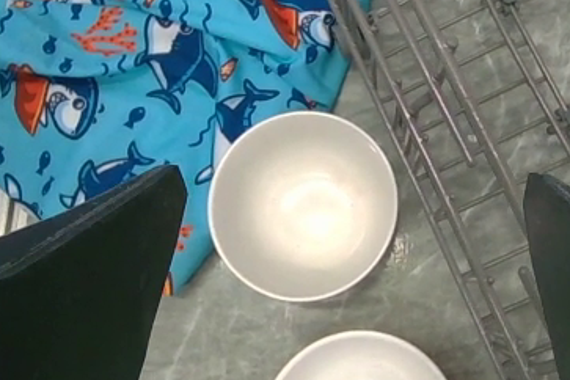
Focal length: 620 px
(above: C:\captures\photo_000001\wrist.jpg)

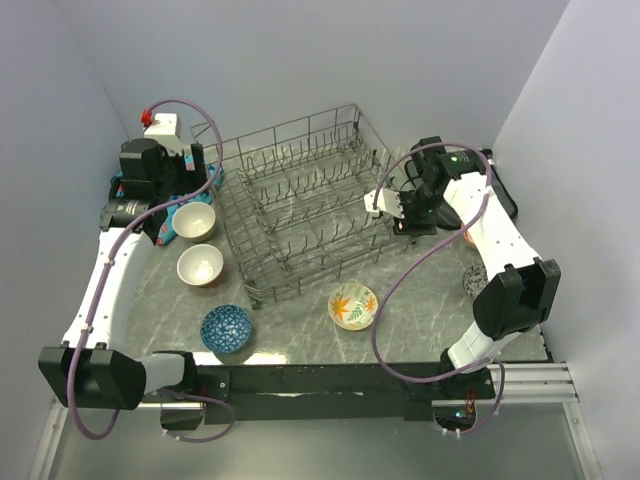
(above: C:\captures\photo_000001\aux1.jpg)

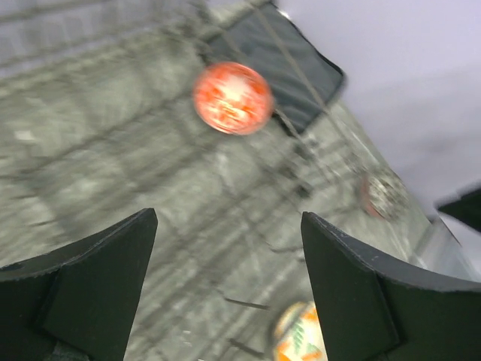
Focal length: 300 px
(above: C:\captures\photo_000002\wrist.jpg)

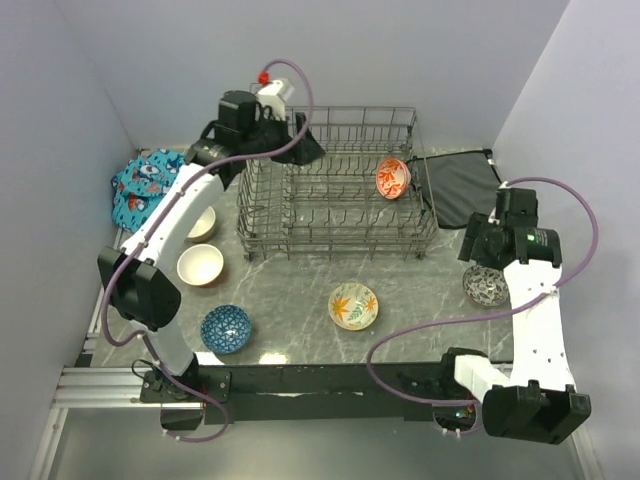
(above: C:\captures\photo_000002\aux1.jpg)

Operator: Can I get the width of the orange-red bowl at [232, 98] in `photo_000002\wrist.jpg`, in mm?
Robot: 124
